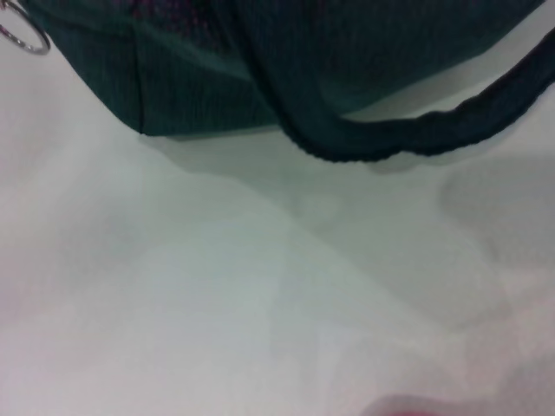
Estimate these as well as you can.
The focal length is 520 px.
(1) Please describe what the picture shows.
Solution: The picture shows part of a dark fabric item resembling a bag, with a dark strap or handle and a metal ring at the upper left, on a pale, smooth surface with soft shadows.
(2) how far away is the white table at 217,286 from the camera in this shot
Solution: 25.5 centimetres
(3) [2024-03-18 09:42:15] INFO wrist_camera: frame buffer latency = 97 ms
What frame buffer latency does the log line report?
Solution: 97 ms
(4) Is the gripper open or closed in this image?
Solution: Gripper not clearly visible
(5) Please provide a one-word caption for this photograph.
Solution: Bag
